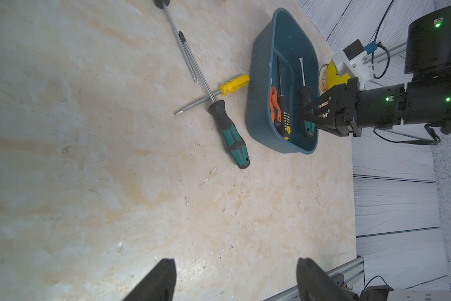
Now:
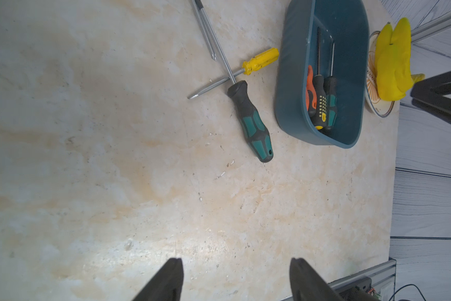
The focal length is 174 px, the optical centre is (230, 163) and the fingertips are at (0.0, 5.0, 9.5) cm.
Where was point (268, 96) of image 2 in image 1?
[242, 113]
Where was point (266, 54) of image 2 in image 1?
[239, 79]
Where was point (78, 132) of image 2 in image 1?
[74, 142]
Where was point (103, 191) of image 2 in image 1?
[96, 196]
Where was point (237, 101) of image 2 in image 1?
[217, 116]
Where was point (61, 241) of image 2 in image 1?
[53, 245]
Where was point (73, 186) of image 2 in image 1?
[67, 192]
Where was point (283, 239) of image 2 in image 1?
[263, 239]
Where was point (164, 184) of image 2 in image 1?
[153, 190]
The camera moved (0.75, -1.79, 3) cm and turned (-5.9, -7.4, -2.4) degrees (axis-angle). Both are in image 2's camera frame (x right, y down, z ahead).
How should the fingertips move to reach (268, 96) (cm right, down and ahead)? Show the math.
Same point in image 1: (242, 113)
Lens distortion: small
Corrected for the turn = (242, 113) rotated by (5.9, 7.4, 2.4) degrees = (268, 93)
Shift in y = 93 - 96 = -3 px, too small to triangulate
Depth ~ 27.9 cm
Right of the camera ~ 6.1 cm
Down from the camera ~ -10.1 cm
Offset = (right, down, depth) - fingertips = (6.1, -10.1, 27.9) - (0.0, 5.0, 9.5) = (6.1, -15.1, 18.4) cm
Between the fingers? no
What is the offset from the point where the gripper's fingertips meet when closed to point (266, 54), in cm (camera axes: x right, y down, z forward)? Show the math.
Same point in image 1: (239, 79)
Lens distortion: small
Corrected for the turn = (239, 79) rotated by (5.9, 7.4, 2.4) degrees = (267, 55)
Shift in x = 267 - 266 = 1 px, too small to triangulate
Depth ~ 25.4 cm
Right of the camera ~ 5.2 cm
Down from the camera ~ -15.0 cm
Offset = (right, down, depth) - fingertips = (5.2, -15.0, 25.4) - (0.0, 5.0, 9.5) = (5.2, -20.0, 15.9) cm
Between the fingers? no
